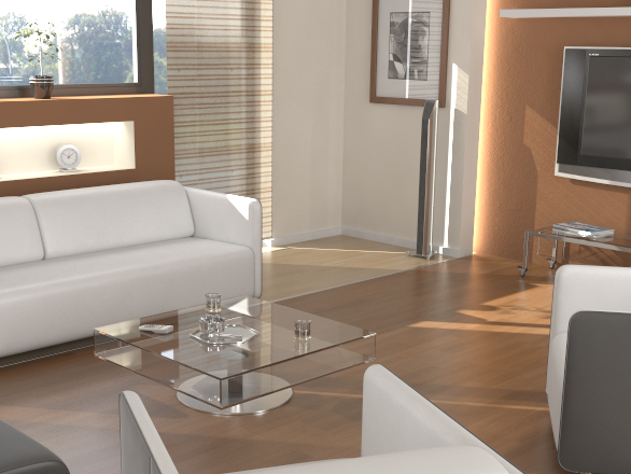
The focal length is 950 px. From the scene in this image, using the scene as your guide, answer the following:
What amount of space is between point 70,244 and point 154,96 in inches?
57.2

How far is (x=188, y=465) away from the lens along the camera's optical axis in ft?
11.7

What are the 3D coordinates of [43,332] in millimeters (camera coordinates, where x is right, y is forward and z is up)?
(-1351, 4709, -474)

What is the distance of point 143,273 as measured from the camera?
5.10m

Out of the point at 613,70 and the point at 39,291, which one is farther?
the point at 613,70

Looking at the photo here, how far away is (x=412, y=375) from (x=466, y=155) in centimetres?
288

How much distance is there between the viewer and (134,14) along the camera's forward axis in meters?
6.62

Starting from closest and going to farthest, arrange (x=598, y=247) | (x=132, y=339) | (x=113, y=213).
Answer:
(x=132, y=339)
(x=113, y=213)
(x=598, y=247)

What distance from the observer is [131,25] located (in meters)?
6.63

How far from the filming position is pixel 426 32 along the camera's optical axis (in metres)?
7.19

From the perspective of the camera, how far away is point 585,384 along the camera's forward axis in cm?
339

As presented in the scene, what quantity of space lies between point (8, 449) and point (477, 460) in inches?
61.3

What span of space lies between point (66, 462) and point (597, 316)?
6.65ft

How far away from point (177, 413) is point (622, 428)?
1.83 m

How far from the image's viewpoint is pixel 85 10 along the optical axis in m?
6.36

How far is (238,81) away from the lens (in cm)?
703

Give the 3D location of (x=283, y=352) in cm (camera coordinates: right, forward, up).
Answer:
(-13, 397, -48)

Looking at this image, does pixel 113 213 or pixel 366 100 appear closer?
pixel 113 213

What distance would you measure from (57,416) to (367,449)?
5.90 ft

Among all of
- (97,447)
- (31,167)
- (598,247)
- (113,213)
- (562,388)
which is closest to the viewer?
(562,388)

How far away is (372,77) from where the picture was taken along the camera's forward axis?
7.60 metres

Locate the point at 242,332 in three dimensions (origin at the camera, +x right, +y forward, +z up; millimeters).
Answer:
(-325, 4239, -425)

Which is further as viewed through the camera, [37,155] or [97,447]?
[37,155]
